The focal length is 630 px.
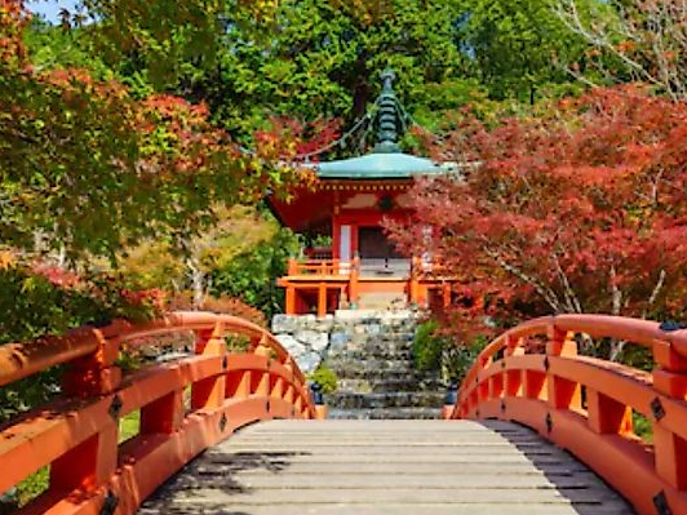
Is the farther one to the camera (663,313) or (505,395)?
(663,313)

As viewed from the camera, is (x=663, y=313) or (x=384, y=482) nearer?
(x=384, y=482)

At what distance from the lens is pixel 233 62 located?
26.2 meters

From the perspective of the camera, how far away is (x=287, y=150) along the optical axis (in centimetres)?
284

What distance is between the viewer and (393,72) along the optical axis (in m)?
25.0

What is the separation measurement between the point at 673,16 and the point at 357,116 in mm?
20634

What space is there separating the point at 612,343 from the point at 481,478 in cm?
558

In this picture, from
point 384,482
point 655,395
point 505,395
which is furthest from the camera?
point 505,395

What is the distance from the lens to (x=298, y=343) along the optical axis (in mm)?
14064

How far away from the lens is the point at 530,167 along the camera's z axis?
25.6 feet

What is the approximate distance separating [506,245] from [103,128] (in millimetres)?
6444

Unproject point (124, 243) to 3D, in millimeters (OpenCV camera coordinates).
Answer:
(-864, -57, 2584)

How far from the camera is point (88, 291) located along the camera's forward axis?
2683 millimetres

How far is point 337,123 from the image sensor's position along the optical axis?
26.9 metres

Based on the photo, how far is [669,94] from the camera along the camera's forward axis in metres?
7.67

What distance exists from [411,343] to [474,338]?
3.42m

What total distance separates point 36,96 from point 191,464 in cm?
215

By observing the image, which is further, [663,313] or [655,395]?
[663,313]

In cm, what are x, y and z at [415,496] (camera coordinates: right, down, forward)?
(34, 113, 295)

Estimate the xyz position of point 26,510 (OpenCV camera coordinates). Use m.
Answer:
(-1.08, 0.86, 2.26)

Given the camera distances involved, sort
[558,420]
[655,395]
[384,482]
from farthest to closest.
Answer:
[558,420]
[384,482]
[655,395]

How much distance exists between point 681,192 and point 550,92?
16.9 meters

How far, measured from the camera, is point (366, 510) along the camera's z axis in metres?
2.76
